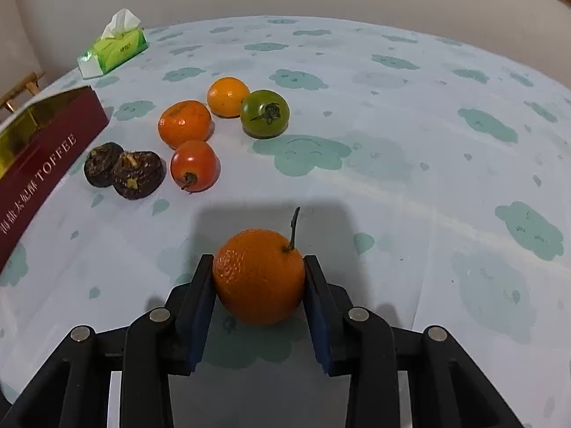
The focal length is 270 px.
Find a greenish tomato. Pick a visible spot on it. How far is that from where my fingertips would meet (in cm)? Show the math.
Where the fingertips would meet: pixel (261, 269), depth ≈ 12.9 cm
Greenish tomato: pixel (264, 110), depth ≈ 18.4 cm
Ahead = object depth − fingertip depth = 18.4 − 12.9 = 5.5 cm
Right of the fingertips ≈ 0.3 cm
Down from the fingertips ≈ -9.5 cm
Straight-line distance = √(ahead² + right² + down²) = √(5.5² + 0.3² + (-9.5)²) = 11.0 cm
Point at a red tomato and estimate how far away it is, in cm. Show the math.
Position in the image: (195, 168)
Edges: (180, 144), (208, 188)
Size in the image = √((208 − 180)² + (188 − 144)²) = 52 px
Actual size ≈ 3.3 cm
Distance from the camera = focal length × actual size / size in the image = 270 × 3.3 / 52 = 17.1 cm
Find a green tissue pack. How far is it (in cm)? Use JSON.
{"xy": [121, 40], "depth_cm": 44.3}
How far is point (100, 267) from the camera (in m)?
0.143
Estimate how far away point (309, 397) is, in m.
0.087
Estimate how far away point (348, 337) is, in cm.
7.1
